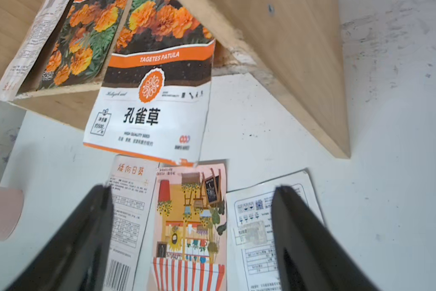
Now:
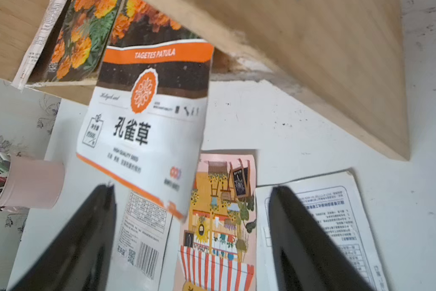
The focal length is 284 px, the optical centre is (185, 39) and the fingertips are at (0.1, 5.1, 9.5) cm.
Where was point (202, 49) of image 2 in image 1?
[203, 50]
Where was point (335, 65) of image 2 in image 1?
[295, 68]
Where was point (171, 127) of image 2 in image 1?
[179, 108]
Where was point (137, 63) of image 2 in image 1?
[142, 66]
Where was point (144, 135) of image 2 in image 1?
[154, 117]
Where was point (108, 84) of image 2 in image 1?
[114, 84]
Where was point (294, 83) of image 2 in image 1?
[269, 74]
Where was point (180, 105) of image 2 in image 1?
[185, 92]
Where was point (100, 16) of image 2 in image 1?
[101, 30]
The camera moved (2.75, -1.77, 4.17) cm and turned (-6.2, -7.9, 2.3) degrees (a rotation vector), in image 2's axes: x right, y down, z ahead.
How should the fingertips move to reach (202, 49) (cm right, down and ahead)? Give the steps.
Same point in image 1: (203, 50)
Lens distortion: small
Without the rotation = (203, 50) rotated by (6.2, 7.9, -2.3) degrees = (243, 18)
Shift in x = 243 − 202 = 41 px
Pixels from centre = 243 − 185 = 58 px
Depth = (focal length × move right − pixels from centre × move ahead) ÷ shift = (284 × 2.75 − 58 × 4.17) ÷ 41 = (781 − 241.86) ÷ 41 = 539.14 ÷ 41 = 13.1 cm
Right of the camera = (x − centre x) × depth ÷ focal length = (202 − 185) × 13.1 ÷ 284 = 0.8 cm
Down from the camera = (y − centre y) × depth ÷ focal length = (49 − 39) × 13.1 ÷ 284 = 0.5 cm
From the fingertips = (right, down, depth) − fingertips = (0.8, 0.5, 13.1) − (0.1, 5.1, 9.5) = (0.7, -4.6, 3.6) cm
Is that point where the fingertips would close? no
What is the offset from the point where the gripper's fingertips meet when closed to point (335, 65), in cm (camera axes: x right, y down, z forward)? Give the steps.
Same point in image 1: (295, 68)
Lens distortion: small
Without the rotation = (295, 68) rotated by (6.2, 7.9, -2.3) degrees = (343, 33)
Shift in y = 33 − 65 = -32 px
Pixels from centre = 33 − 39 = -6 px
Depth = (focal length × move down − pixels from centre × move ahead) ÷ shift = (284 × (-1.77) − (-6) × 4.17) ÷ (-32) = (-502.68 − (-25.02)) ÷ (-32) = -477.66 ÷ (-32) = 14.9 cm
Right of the camera = (x − centre x) × depth ÷ focal length = (335 − 185) × 14.9 ÷ 284 = 7.9 cm
Down from the camera = (y − centre y) × depth ÷ focal length = (65 − 39) × 14.9 ÷ 284 = 1.4 cm
From the fingertips = (right, down, depth) − fingertips = (7.9, 1.4, 14.9) − (0.1, 5.1, 9.5) = (7.8, -3.7, 5.4) cm
Is that point where the fingertips would close? no
